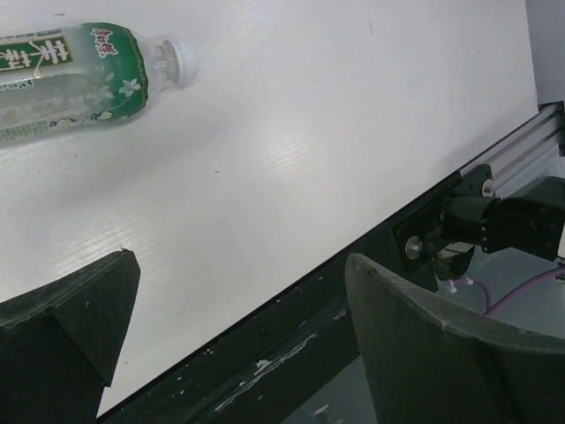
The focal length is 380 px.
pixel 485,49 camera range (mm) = 539
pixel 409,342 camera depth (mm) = 90
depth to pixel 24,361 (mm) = 73
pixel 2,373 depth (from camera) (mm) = 66
